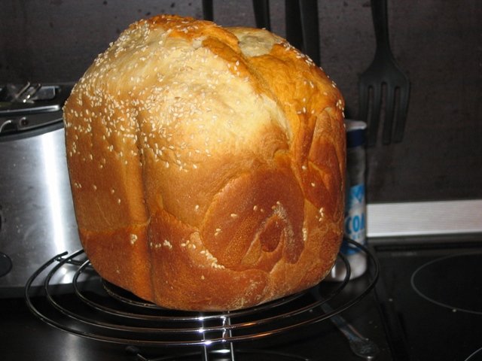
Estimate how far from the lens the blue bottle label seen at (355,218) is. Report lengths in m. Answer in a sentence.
The depth of the blue bottle label seen at (355,218) is 0.935 m.

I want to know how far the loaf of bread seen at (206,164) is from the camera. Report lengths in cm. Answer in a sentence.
The loaf of bread seen at (206,164) sits 65.4 cm from the camera.

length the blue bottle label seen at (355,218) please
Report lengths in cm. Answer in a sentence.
The span of the blue bottle label seen at (355,218) along its longest direction is 6.7 cm.

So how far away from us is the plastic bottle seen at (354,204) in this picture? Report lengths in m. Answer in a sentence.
In camera coordinates, the plastic bottle seen at (354,204) has a depth of 0.931 m.

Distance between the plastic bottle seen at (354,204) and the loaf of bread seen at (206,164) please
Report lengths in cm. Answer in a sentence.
distance from the plastic bottle seen at (354,204) to the loaf of bread seen at (206,164) is roughly 30.9 cm

